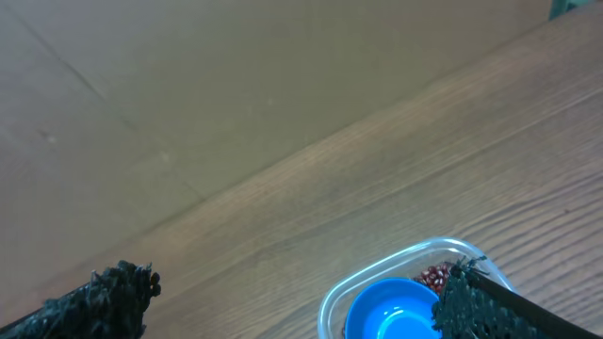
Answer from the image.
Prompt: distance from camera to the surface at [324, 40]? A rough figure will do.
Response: Around 17 in.

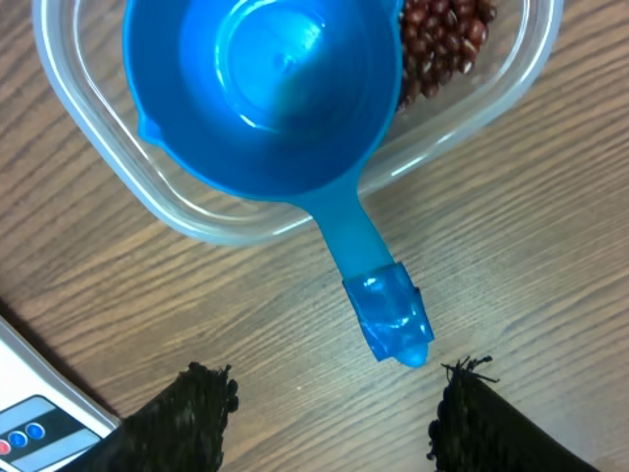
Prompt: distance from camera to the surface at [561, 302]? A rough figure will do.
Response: Around 10 in.

